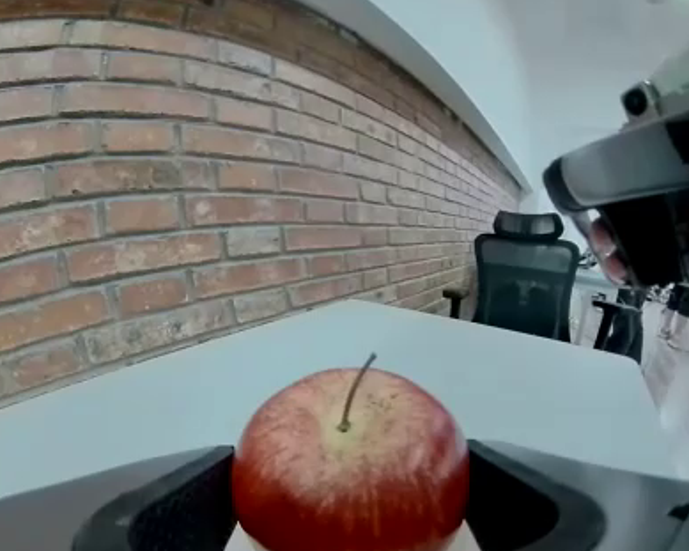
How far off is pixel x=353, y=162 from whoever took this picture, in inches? 25.4
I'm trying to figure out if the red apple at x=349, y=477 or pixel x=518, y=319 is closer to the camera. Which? red apple at x=349, y=477
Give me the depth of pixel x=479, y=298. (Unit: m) 1.204
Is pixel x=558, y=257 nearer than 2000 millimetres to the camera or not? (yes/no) Yes
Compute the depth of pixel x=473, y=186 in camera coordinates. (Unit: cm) 135.8
